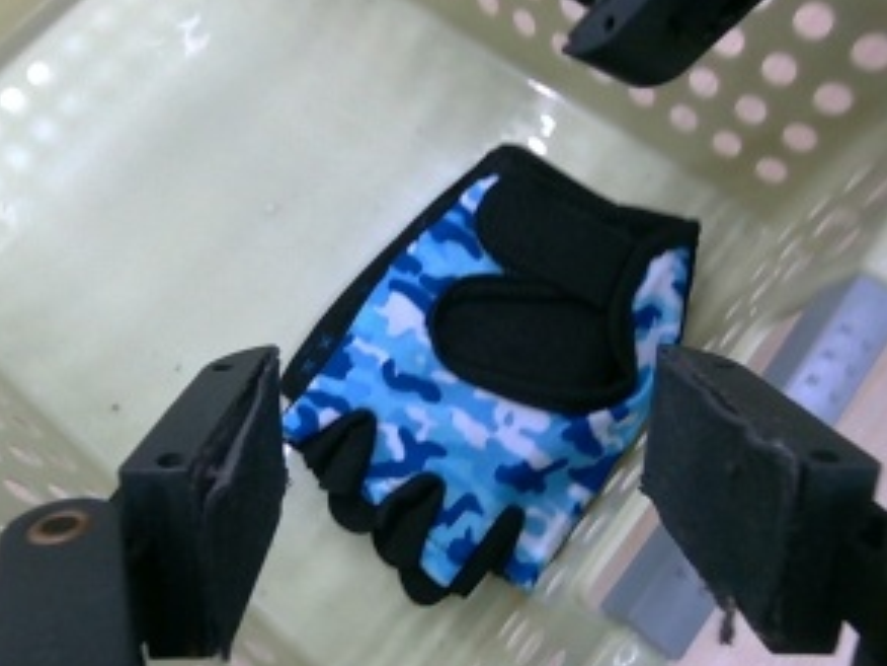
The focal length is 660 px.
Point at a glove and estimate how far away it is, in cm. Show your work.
Position in the image: (466, 381)
Endpoints: (372, 530), (601, 200)
Apparent size = √((601 − 372)² + (530 − 200)²) = 402 px
Real size ≈ 11.4 cm
Distance from the camera = focal length × real size / apparent size = 660 × 11.4 / 402 = 18.7 cm
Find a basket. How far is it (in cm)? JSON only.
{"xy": [101, 168], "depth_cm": 22.9}
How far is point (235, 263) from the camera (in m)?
0.217
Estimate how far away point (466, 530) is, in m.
0.162
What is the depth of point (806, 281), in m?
0.145
